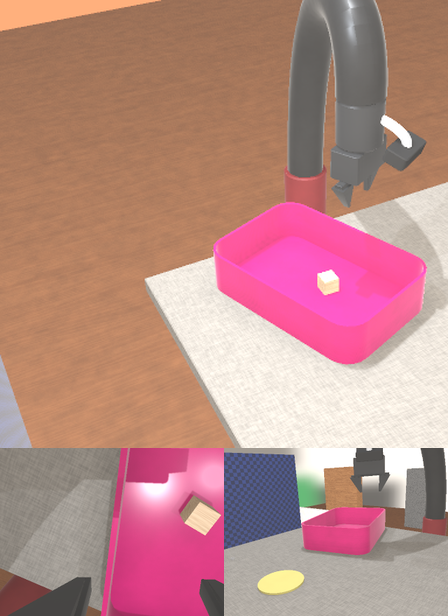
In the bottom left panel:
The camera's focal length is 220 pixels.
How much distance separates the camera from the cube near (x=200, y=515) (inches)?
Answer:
8.5 in
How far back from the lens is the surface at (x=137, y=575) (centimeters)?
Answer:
28.3 cm
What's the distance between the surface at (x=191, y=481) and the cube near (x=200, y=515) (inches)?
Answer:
1.6 in
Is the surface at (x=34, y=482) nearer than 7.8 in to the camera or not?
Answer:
nope
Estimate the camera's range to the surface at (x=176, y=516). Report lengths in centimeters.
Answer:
24.6 cm
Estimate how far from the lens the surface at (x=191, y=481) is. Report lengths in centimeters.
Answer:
22.9 cm
